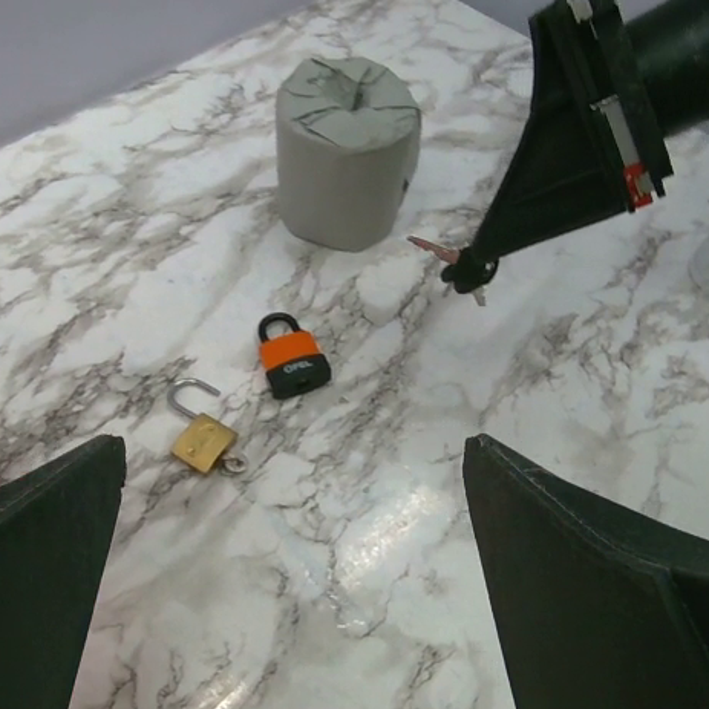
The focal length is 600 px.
### Suppose a bug flipped the camera feed horizontally. Would the brass padlock at (202, 444) then show up to the left or right of the grey roll?
right

### If a loop walks image rows from top to bottom, which of the grey roll or the orange padlock at (294, 366) does it hit last?
the orange padlock

### If you stood behind the lens, would the grey roll be on your right compared to the brass padlock at (202, 444)?
yes

### Tearing strips off a print of this image starting at its top, which of the grey roll or the orange padlock at (294, 366) is torn away first?
the grey roll

